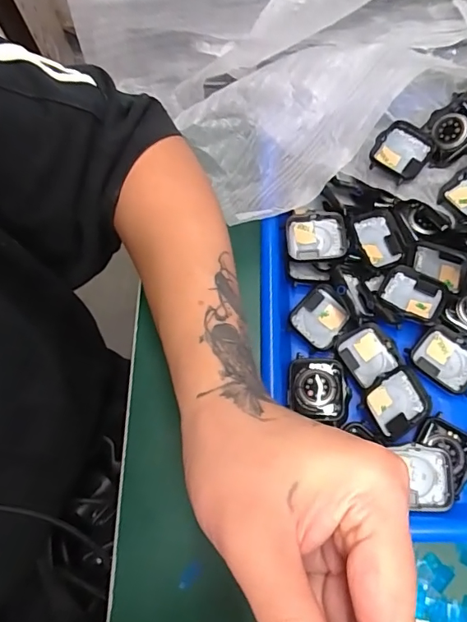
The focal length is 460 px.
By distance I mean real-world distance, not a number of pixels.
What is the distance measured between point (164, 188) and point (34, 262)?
4.29 inches

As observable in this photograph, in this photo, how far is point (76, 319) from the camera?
1.301 feet

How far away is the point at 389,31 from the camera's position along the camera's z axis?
13.67 inches

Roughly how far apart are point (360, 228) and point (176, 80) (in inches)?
7.66

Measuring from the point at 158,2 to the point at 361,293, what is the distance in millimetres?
259

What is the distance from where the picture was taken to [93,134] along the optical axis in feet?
0.926

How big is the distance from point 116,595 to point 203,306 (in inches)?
7.41

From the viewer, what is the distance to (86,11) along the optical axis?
33.0 centimetres

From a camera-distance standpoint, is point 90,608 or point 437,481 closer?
point 437,481

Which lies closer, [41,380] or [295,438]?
[295,438]

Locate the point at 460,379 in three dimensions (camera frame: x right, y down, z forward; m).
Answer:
(0.152, 0.046, 0.304)

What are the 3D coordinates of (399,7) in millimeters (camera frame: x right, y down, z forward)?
(124, -226, 342)

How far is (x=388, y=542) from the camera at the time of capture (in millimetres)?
141

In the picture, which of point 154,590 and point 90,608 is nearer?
point 154,590

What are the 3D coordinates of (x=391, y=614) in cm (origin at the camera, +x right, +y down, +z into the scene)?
(4.6, 8.8, 13.3)

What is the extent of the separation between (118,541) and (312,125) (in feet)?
1.041

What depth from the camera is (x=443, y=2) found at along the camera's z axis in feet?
1.081

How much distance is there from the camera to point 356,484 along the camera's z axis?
151mm

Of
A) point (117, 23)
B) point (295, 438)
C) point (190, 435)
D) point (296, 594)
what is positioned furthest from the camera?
point (117, 23)

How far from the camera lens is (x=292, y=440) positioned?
0.169 m

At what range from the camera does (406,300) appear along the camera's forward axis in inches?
12.87

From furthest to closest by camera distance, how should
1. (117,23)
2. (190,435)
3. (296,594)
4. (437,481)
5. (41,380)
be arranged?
1. (117,23)
2. (41,380)
3. (437,481)
4. (190,435)
5. (296,594)
